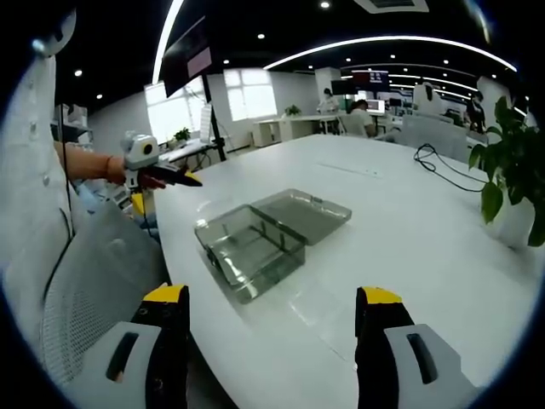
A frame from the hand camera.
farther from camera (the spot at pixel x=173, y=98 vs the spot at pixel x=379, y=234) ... the spot at pixel x=173, y=98
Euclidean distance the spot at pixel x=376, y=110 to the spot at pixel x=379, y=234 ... 276.7 centimetres
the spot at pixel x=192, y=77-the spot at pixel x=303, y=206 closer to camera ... the spot at pixel x=303, y=206
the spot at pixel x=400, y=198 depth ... 35.6 centimetres
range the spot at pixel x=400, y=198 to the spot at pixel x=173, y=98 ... 537.3 centimetres
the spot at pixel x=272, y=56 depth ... 400.1 centimetres
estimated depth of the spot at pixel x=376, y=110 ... 210.8 centimetres
